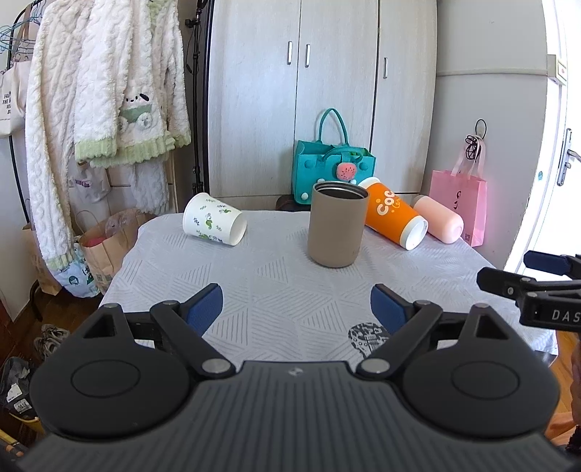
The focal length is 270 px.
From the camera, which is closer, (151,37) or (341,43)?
(151,37)

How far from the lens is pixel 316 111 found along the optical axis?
1.022m

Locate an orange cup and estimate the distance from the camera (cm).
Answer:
(395, 216), 41.9 cm

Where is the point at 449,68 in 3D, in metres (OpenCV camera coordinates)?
(0.746, -0.746, 0.980)

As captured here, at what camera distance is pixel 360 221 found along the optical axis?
34.0cm

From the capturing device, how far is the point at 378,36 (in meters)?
0.923

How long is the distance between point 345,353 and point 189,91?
1226mm

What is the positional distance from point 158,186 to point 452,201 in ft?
3.943

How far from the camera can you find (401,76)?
1.025 metres

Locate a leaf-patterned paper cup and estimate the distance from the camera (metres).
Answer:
[213, 219], 0.376 metres

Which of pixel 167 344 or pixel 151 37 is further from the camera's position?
pixel 151 37

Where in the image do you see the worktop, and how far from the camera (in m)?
[275,290], 0.315 m

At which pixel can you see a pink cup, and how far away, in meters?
(439, 218), 0.447 meters

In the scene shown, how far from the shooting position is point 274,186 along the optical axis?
1.116m

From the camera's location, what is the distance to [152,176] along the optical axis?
3.130ft

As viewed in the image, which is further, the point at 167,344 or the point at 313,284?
the point at 313,284

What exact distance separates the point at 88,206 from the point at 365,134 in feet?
4.454

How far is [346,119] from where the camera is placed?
3.483 feet

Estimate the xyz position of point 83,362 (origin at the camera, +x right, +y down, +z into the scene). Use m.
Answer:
(-0.054, 0.035, 0.047)

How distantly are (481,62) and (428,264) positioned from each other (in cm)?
100.7

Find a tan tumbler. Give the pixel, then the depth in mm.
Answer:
(336, 224), 334 mm

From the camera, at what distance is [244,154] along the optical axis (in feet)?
3.389
